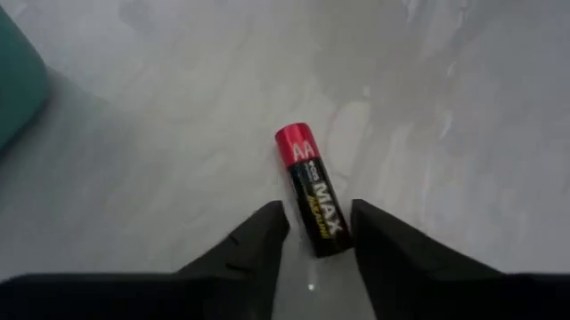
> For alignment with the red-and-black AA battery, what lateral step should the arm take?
Right: 0.001 m
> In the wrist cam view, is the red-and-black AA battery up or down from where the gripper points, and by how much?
Up: 0.007 m
